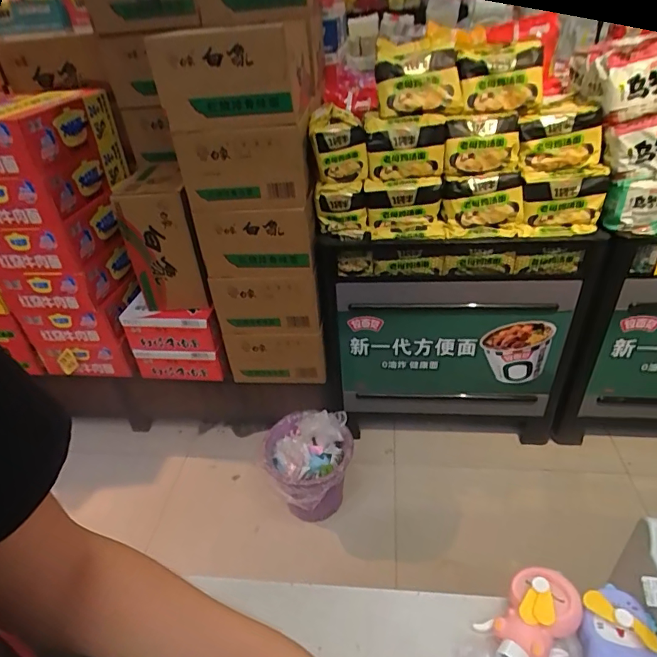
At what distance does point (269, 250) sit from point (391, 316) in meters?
0.433

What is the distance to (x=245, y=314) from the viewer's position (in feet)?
4.887

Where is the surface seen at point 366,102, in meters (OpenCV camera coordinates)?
(0.135, -0.806, 1.667)

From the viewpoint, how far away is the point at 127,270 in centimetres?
168.5

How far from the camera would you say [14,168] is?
127.5 cm

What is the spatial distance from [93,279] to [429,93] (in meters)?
1.187

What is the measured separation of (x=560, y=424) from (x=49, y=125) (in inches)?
73.16

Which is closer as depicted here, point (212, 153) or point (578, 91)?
point (212, 153)

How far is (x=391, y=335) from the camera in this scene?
59.66 inches

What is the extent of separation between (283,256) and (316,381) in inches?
19.73

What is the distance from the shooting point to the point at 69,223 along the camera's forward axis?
1404 mm

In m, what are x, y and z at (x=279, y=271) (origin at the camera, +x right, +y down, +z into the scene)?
(-0.145, -0.171, 1.392)

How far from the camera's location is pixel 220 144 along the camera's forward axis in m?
1.205

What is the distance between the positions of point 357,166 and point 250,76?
37.0 centimetres

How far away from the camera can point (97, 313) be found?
1547 mm

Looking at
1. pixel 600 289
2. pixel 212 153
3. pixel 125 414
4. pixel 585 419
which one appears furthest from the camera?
pixel 125 414

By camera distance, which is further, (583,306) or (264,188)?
(583,306)

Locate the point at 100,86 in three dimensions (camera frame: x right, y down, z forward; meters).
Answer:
(-0.767, -0.811, 1.572)

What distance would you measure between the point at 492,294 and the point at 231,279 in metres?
0.791

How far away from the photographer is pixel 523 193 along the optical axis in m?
1.350

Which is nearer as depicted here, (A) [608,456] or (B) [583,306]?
(B) [583,306]

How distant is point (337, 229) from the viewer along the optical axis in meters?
1.390

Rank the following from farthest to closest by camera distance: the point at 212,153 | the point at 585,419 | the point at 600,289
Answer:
1. the point at 585,419
2. the point at 600,289
3. the point at 212,153
